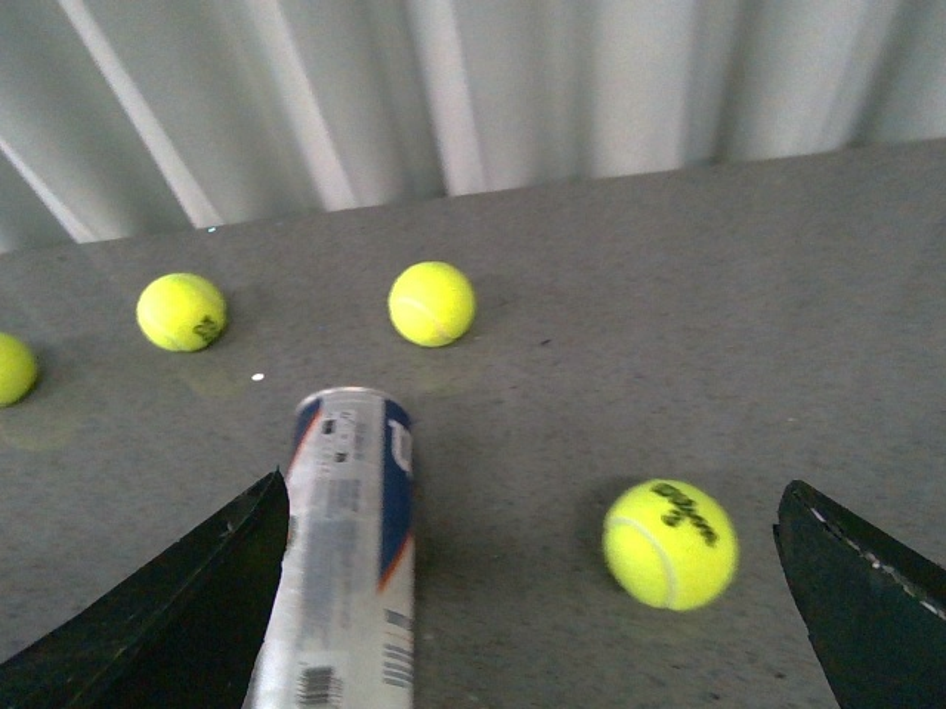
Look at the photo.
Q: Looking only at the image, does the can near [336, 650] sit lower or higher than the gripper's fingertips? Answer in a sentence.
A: In the image, the can near [336, 650] appears lower than the gripper's fingertips.
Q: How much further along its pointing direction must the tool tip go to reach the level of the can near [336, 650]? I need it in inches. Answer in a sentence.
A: The forward distance from the fingertips along the tool axis to the can near [336, 650] is 3.7 in.
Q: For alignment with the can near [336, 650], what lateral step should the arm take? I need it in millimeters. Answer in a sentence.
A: The side offset from the fingertips to the can near [336, 650] works out to 73 mm to the left.
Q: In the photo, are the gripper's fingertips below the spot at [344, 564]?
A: No.
